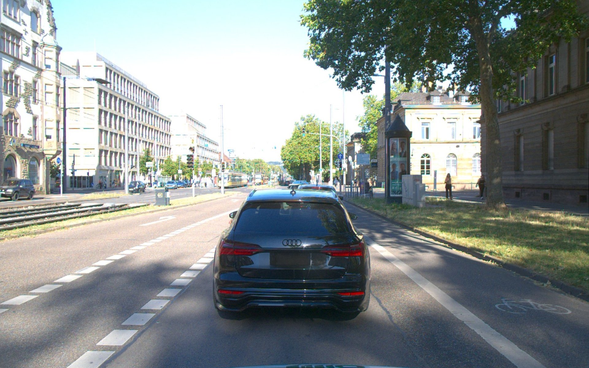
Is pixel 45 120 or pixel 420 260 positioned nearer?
pixel 420 260

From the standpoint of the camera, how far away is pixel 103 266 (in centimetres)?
871

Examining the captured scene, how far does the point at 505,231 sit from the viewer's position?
43.9ft

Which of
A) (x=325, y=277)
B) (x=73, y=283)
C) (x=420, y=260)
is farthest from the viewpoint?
(x=420, y=260)

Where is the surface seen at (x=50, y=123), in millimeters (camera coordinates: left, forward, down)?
(26586, 52869, -5901)

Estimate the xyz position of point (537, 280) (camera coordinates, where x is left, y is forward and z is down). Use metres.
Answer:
(-3.87, 8.06, 1.54)

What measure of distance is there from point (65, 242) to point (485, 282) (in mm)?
9365

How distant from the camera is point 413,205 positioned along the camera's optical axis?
24.8 meters

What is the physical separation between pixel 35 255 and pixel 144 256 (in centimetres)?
210

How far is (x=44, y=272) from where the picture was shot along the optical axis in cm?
813

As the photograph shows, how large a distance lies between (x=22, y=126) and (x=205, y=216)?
119 feet

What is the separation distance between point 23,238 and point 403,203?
777 inches

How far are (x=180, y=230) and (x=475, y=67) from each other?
50.6 feet

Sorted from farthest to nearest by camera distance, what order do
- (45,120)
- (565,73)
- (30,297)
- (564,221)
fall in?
(45,120)
(565,73)
(564,221)
(30,297)

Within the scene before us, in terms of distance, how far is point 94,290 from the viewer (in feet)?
22.8

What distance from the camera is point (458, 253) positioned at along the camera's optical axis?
11132 millimetres

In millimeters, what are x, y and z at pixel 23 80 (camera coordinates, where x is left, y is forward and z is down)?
(26988, 48456, -9359)

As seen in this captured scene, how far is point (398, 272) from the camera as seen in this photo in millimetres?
8661

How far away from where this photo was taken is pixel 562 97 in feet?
83.7

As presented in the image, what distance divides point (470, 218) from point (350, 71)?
810 centimetres

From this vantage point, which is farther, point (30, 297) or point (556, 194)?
point (556, 194)

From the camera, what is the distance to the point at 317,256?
5.21 meters

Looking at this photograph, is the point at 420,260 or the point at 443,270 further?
the point at 420,260
